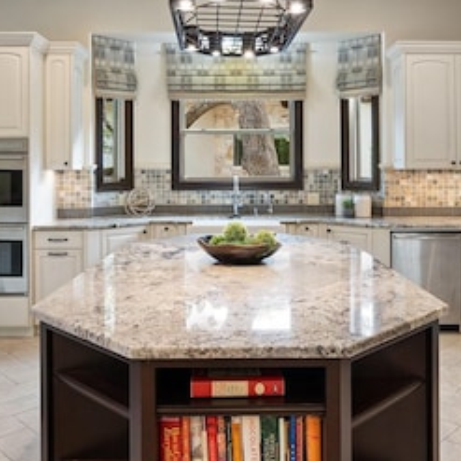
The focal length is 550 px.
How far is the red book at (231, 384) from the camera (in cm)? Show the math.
Opposite edges: (189, 385), (286, 385)
True span ~ 26.2 cm
Apparent span = 286 - 189 = 97 px
Depth = focal length * true span / apparent span = 550 * 26.2 / 97 = 148.6 cm
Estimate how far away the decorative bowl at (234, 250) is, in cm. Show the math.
Opposite edges: (197, 240), (280, 247)
True span ~ 38.5 cm
Apparent span = sqrt((280 - 197)**2 + (247 - 240)**2) = 83 px
Depth = focal length * true span / apparent span = 550 * 38.5 / 83 = 255.1 cm
